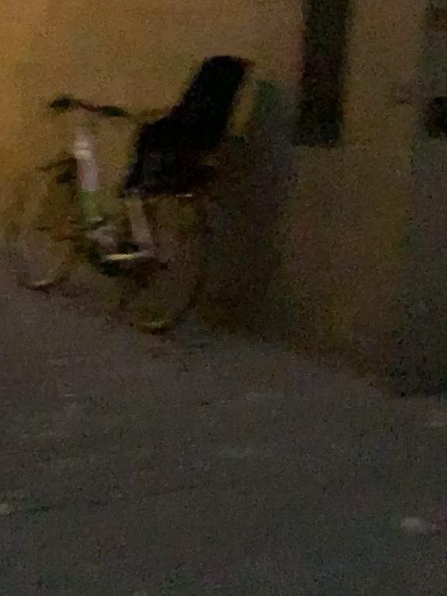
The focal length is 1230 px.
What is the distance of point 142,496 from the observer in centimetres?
382

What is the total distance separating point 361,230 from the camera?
490cm

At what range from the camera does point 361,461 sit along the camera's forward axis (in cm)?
414

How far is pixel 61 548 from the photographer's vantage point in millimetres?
3428

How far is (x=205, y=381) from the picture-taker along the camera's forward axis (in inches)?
198

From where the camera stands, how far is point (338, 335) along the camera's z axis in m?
5.04
